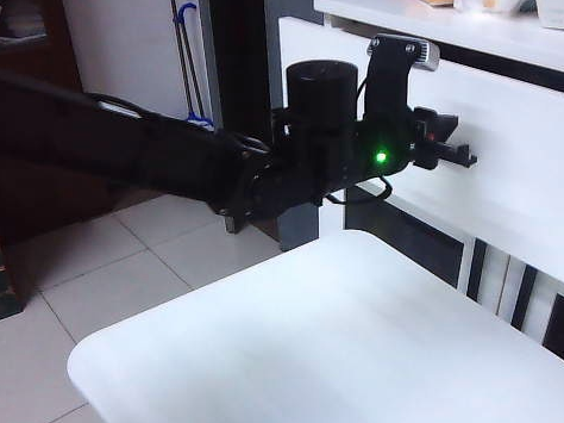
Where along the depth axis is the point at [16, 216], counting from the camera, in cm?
228.1 cm.
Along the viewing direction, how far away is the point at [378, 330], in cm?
67.4 cm.
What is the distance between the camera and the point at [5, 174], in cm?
219.1 cm.
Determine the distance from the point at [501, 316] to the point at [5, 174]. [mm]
2016 mm.
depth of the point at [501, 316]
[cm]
73.5 cm.
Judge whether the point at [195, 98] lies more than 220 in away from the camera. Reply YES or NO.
NO.
